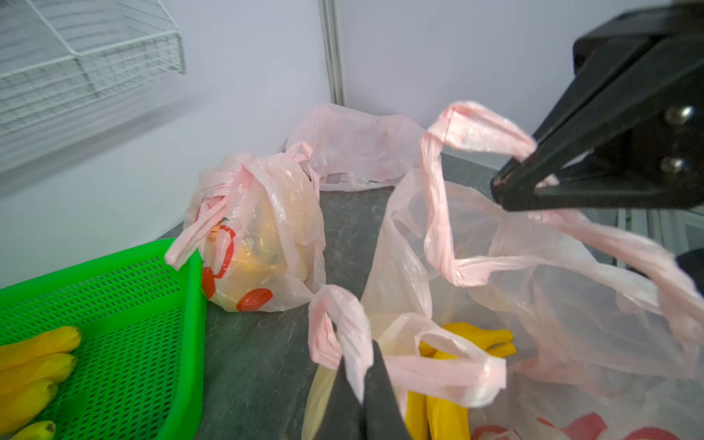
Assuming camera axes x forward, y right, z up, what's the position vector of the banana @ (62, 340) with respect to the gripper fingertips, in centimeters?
(20.8, -36.0, -9.1)

